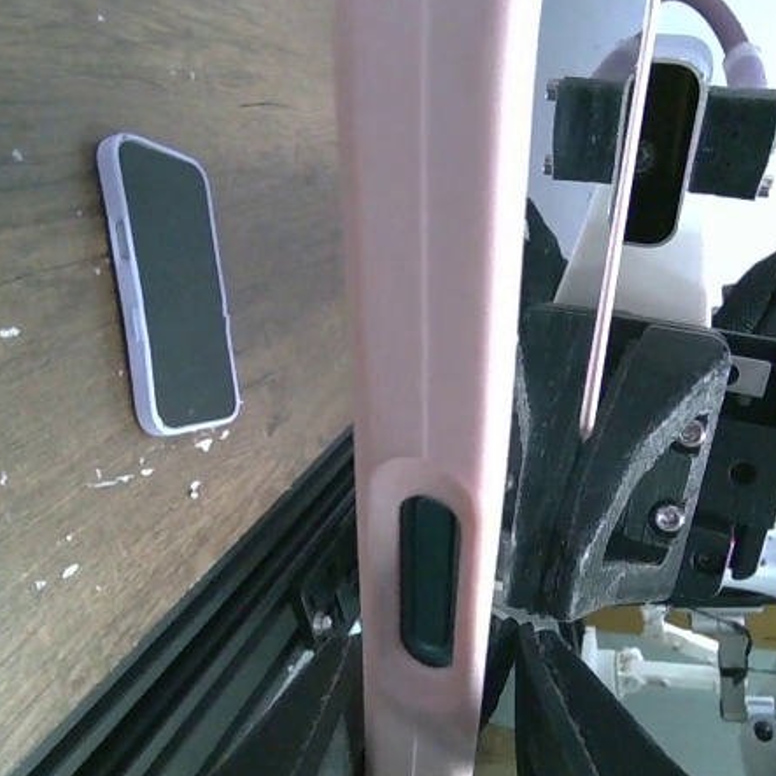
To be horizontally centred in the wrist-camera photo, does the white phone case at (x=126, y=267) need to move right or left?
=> Right.
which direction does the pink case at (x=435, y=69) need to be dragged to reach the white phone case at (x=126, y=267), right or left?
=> Left.
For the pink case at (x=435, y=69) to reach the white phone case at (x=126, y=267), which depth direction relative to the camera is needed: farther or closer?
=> Farther.
